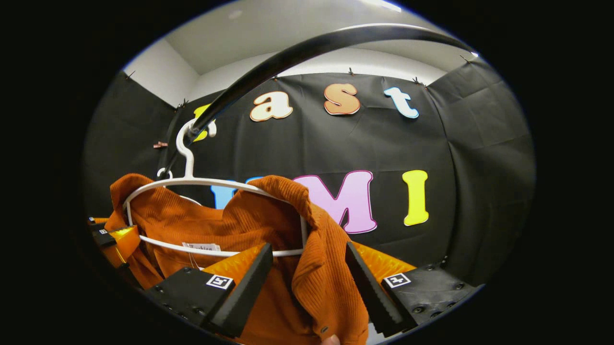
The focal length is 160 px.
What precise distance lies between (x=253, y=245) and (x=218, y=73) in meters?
1.631

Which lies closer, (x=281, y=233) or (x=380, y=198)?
(x=281, y=233)

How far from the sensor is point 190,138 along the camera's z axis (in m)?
0.164

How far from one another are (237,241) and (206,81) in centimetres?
158.4

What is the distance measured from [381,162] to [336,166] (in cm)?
22.0

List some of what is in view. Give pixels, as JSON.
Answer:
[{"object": "pale wall strip", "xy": [158, 72]}]

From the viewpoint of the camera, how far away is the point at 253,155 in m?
0.729

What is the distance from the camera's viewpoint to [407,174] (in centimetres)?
63.8

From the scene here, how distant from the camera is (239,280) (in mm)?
70

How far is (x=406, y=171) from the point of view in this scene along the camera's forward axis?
0.641 m

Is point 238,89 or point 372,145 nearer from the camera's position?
point 238,89

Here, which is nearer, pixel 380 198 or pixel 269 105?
pixel 380 198

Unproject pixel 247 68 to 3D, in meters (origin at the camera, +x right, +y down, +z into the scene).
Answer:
(-0.541, -1.084, 0.956)

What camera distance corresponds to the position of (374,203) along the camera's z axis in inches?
24.76

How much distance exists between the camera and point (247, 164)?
719 mm

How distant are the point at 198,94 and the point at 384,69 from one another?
159.9 cm

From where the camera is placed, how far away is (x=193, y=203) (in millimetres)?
185

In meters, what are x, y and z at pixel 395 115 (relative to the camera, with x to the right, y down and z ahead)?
(0.491, -0.390, 0.707)
